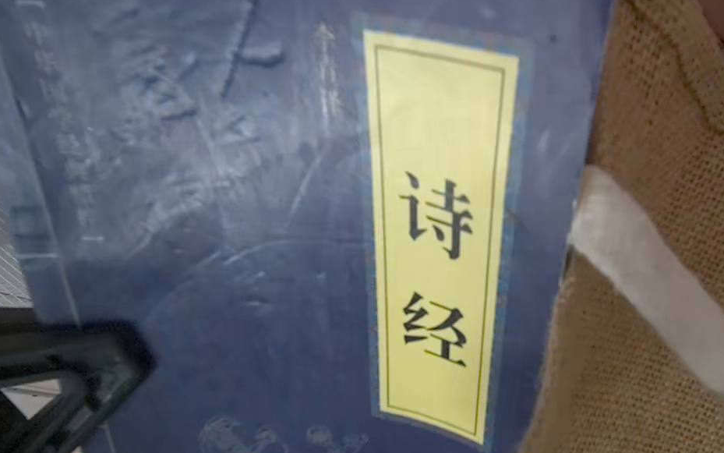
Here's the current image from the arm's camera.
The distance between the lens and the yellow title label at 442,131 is 0.102 metres.
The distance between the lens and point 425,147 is 0.105 metres.
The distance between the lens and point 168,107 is 0.119 metres.
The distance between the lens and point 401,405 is 0.133 metres.
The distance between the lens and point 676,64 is 0.120 metres.
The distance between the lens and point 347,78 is 0.105 metres.
